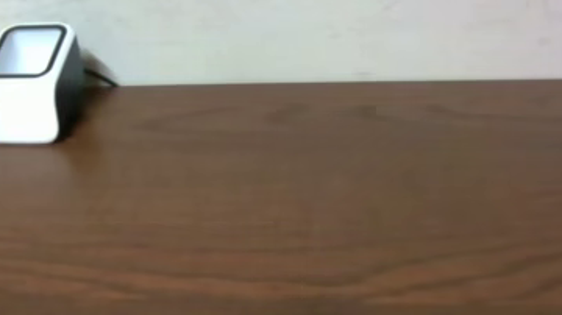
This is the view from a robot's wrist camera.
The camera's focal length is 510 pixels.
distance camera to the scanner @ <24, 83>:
45.9 centimeters.
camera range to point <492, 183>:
44.0 centimeters.
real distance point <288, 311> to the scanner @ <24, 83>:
33.3 centimeters.
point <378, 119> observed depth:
54.2 centimeters.
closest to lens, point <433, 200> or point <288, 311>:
Point <288, 311>.
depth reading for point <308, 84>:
61.4 centimeters.
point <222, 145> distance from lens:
48.9 centimeters.
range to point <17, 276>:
32.4 centimeters.
